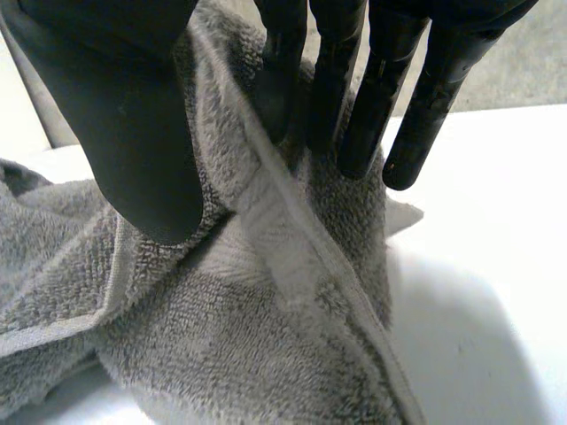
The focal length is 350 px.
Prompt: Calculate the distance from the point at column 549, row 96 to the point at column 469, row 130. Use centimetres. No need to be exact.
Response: 16

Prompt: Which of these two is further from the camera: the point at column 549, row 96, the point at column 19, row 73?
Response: point at column 19, row 73

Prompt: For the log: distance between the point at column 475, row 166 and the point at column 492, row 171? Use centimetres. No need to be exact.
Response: 2

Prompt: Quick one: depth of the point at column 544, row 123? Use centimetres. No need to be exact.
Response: 53

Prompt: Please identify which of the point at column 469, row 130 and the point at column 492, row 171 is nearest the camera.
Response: point at column 492, row 171

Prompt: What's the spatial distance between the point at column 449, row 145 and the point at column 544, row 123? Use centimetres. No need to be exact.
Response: 15

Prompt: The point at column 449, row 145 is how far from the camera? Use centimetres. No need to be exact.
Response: 52

